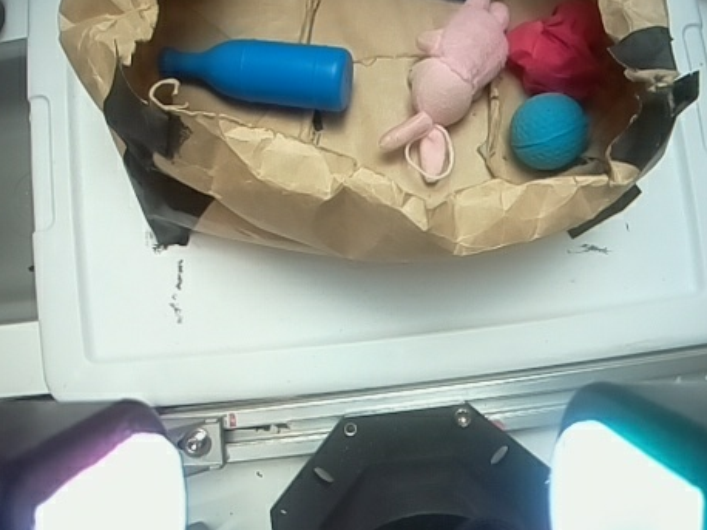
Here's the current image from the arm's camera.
Q1. Looking at this photo, what's the depth of the white counter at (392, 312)? Round it.
A1. 0.28m

Q2. Looking at this photo, what's the depth of the teal ball? Round it.
A2. 0.26m

Q3. Looking at this photo, what's the depth of the long blue bottle? Round it.
A3. 0.27m

Q4. Looking at this photo, what's the depth of the pink plush rabbit? Round it.
A4. 0.26m

Q5. Looking at this photo, what's the depth of the metal rail? Round it.
A5. 0.28m

Q6. Let me know whether the long blue bottle exceeds 0.06m in width. Reply YES or NO.
A6. NO

